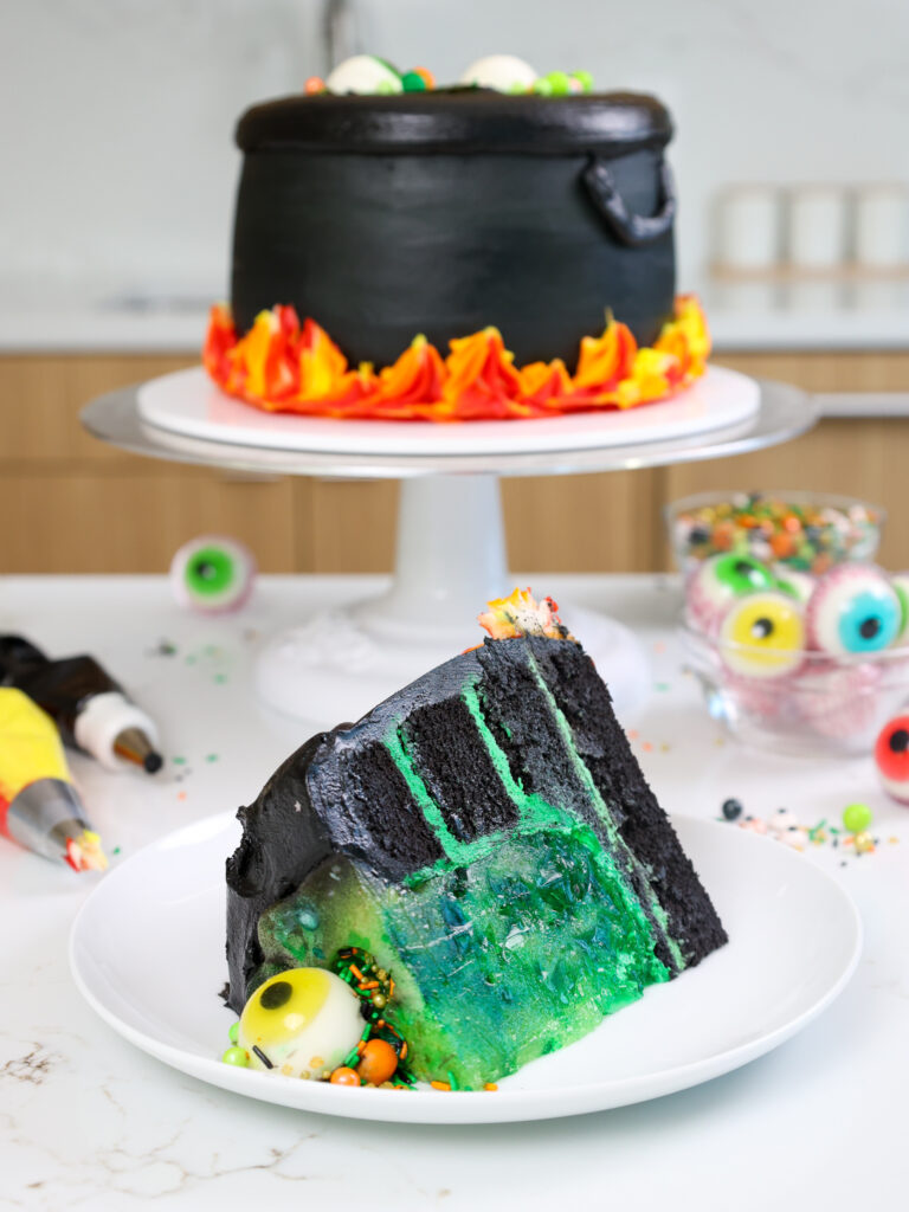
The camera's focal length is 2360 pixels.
| the gumball candy at (301, 1023) z-depth | 64.3 centimetres. |
| nearer item, the clear glass bowl at (773, 534) vs the point at (365, 864) | The point at (365, 864). |
| lens-to-cake slice at (474, 857) distance | 67.0 centimetres. |
| the orange flame frosting border at (453, 379) to the clear glass bowl at (773, 534) straight line | 17.8 centimetres. |
| the orange flame frosting border at (453, 379) distance from lens | 87.9 centimetres. |
| the white cake stand at (440, 514) depth value | 93.9 centimetres. |
| the point at (199, 870) compared to the white candy ball at (501, 72), nearer | The point at (199, 870). |
| Euclidean the white candy ball at (501, 72)–the cake slice at (474, 857) | 37.8 centimetres. |
